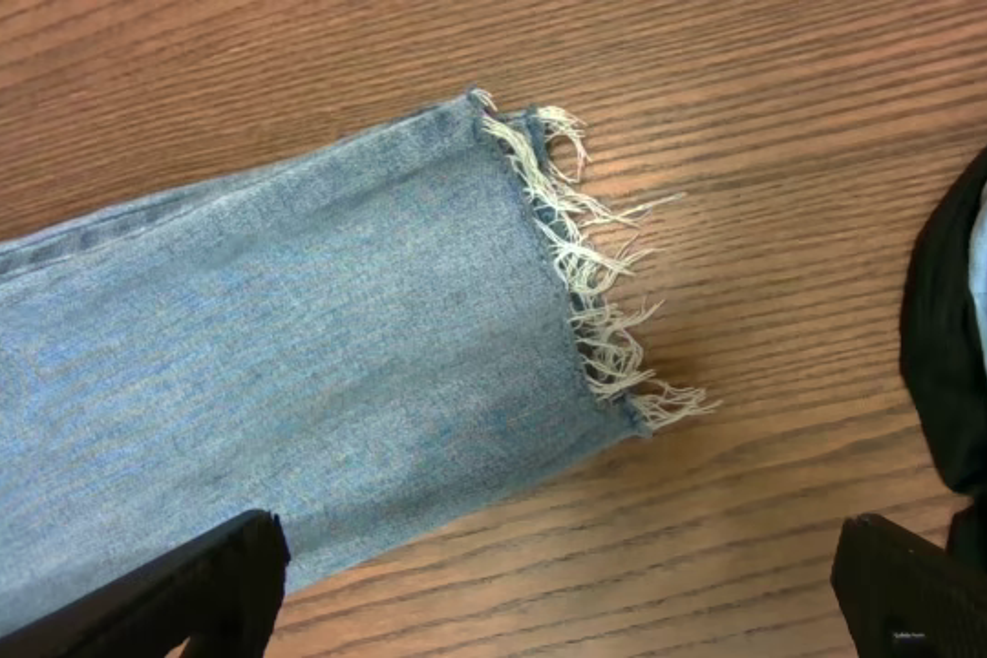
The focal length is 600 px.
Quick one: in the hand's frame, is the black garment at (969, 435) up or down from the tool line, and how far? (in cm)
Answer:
The gripper should go 3.6 cm down.
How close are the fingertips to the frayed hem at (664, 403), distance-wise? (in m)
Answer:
It measures 0.112 m.
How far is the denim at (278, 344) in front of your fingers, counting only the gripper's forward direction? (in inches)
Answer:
4.7 in along the approach axis.
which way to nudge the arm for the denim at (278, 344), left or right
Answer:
Easy: left.
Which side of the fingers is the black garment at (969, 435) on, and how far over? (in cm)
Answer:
Best guess: 12.7 cm to the right.
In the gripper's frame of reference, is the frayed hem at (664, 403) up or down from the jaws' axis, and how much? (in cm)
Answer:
Move 3.6 cm down.
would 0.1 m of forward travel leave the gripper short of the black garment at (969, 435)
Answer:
nope
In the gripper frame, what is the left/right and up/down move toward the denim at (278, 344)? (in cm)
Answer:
The gripper should go 10.2 cm to the left and 2.3 cm down.
